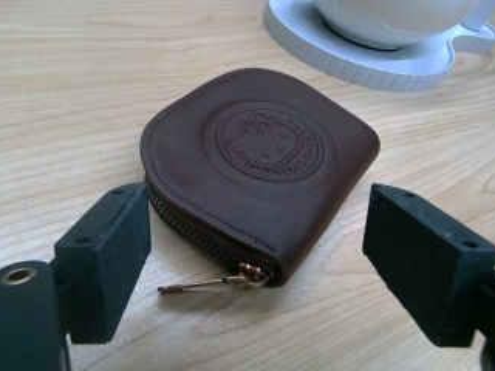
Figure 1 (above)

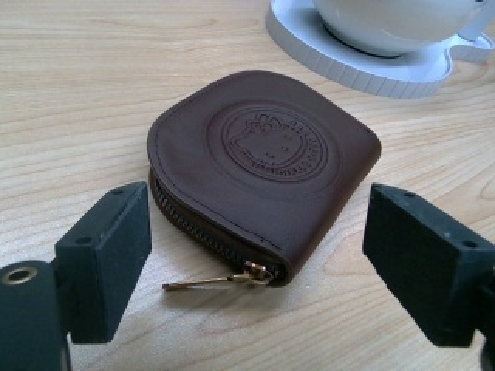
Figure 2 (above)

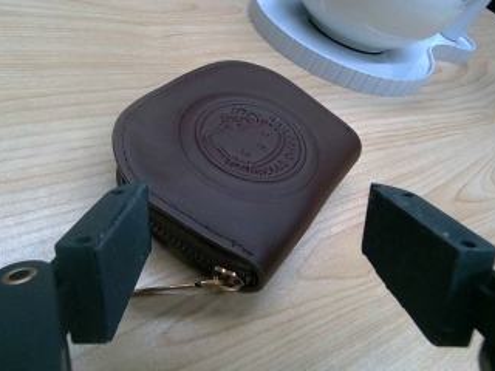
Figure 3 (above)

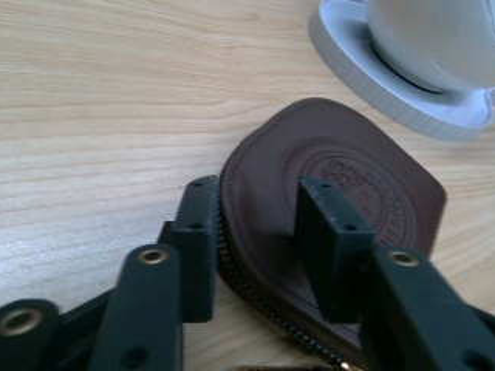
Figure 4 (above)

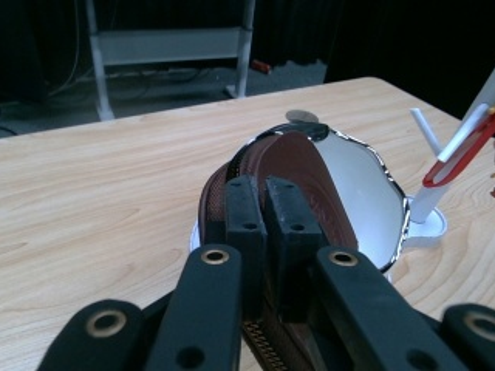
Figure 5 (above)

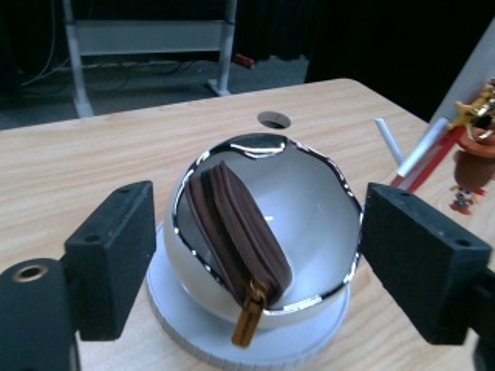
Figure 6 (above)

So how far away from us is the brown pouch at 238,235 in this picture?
163 millimetres
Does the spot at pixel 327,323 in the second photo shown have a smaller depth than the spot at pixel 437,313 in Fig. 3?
nope
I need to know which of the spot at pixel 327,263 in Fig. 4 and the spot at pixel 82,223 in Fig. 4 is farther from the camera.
the spot at pixel 82,223 in Fig. 4
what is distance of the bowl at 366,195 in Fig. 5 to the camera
264 millimetres
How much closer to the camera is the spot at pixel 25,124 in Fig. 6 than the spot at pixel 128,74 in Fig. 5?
570 millimetres
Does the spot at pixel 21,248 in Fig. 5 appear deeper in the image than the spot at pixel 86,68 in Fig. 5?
nope
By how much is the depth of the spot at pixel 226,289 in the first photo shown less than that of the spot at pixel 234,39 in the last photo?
2086 millimetres
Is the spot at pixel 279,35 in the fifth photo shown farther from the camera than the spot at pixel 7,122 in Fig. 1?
yep
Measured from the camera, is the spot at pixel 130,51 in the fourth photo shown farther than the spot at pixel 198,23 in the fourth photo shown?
nope
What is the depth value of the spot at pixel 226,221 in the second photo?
123 millimetres
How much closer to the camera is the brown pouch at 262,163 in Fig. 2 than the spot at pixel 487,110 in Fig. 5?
109 millimetres
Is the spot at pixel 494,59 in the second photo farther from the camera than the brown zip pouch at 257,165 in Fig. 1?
yep
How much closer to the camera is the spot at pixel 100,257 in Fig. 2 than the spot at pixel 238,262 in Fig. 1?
60 millimetres
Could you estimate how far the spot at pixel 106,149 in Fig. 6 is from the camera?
381 millimetres
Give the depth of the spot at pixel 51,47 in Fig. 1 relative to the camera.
203 millimetres
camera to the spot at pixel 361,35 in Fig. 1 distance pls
259 millimetres
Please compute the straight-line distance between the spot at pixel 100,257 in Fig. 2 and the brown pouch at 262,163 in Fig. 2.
90 millimetres
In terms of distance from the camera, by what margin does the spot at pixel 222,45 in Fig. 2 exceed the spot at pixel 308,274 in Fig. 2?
109 millimetres
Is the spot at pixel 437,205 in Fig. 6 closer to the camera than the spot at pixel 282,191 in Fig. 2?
nope
